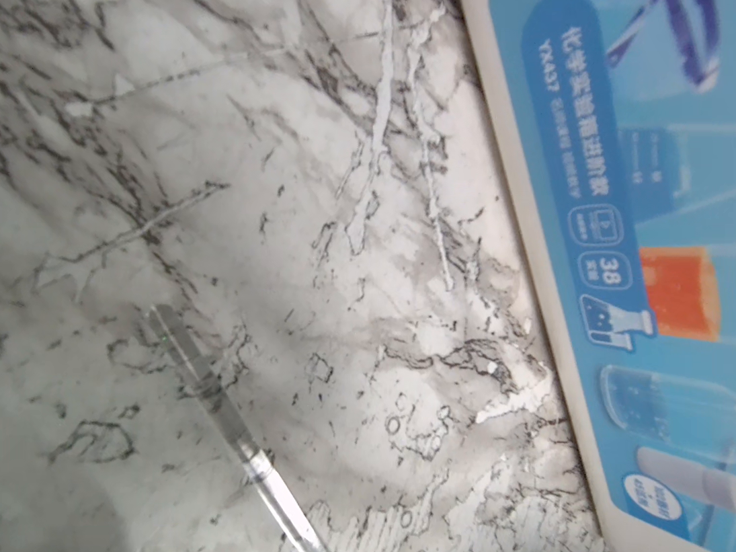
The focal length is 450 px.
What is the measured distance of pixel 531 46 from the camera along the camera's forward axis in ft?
0.444

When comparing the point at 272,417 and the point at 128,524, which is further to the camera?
the point at 272,417

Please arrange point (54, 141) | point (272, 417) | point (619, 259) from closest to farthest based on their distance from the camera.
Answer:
point (54, 141) → point (272, 417) → point (619, 259)

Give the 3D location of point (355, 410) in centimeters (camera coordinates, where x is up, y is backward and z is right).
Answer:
(-3.7, -12.9, -0.4)

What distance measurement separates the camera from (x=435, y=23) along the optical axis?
0.150 metres

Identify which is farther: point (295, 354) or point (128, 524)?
point (295, 354)

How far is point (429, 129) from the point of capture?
14.8 centimetres

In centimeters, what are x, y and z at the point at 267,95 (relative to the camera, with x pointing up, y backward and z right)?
(4.1, -11.4, -2.5)

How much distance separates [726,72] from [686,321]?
0.190 ft

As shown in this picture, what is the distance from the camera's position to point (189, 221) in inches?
3.95

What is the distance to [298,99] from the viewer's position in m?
0.119

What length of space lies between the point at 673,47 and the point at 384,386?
9.9 centimetres

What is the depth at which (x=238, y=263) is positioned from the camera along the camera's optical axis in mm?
108

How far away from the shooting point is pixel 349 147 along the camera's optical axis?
12.9cm

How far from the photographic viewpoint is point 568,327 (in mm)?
167

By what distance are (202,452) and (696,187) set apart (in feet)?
0.426

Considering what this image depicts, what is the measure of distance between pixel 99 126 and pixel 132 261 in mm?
26

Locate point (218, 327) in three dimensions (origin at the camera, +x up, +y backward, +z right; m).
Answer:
(-0.012, -0.104, -0.036)

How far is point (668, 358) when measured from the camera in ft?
0.472

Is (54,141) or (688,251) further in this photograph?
(688,251)

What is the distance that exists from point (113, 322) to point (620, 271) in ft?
0.450

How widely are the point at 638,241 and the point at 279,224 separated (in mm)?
96

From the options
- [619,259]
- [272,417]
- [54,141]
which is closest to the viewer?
[54,141]
